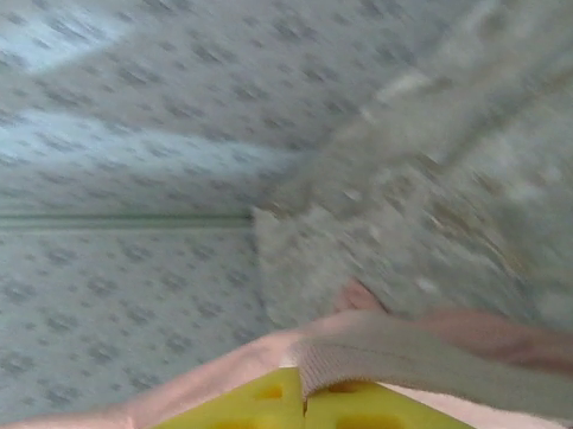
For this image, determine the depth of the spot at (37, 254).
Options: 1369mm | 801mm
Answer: 801mm
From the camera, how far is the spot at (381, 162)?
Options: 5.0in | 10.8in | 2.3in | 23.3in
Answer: 23.3in
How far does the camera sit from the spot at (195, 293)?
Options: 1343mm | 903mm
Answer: 903mm
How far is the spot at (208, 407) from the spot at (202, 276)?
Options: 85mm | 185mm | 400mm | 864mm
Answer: 864mm
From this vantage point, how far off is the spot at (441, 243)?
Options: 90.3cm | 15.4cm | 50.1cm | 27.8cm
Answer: 50.1cm
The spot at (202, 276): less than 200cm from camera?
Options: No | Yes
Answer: Yes
